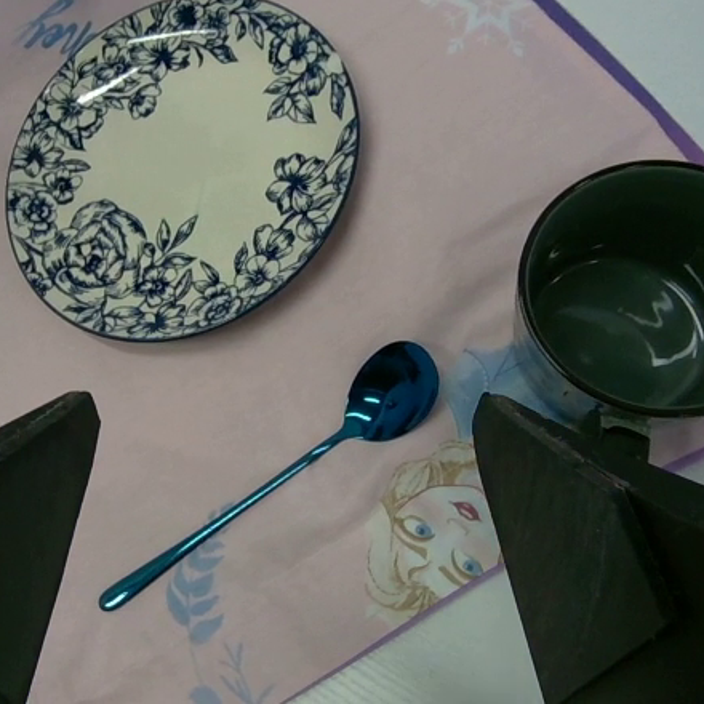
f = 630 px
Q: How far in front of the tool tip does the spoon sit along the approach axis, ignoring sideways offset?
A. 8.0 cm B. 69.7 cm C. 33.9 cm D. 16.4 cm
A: A. 8.0 cm
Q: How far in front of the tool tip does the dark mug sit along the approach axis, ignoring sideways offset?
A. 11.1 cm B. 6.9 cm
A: A. 11.1 cm
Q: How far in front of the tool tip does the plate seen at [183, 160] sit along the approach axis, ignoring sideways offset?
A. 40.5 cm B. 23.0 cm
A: B. 23.0 cm
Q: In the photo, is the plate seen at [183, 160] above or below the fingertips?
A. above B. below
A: A. above
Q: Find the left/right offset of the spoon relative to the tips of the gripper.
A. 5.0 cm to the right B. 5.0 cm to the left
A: A. 5.0 cm to the right
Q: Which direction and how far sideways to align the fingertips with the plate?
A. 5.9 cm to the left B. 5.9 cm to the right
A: A. 5.9 cm to the left
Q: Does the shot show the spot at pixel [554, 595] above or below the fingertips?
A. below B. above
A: A. below
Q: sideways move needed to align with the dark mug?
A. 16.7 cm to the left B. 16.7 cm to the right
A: B. 16.7 cm to the right
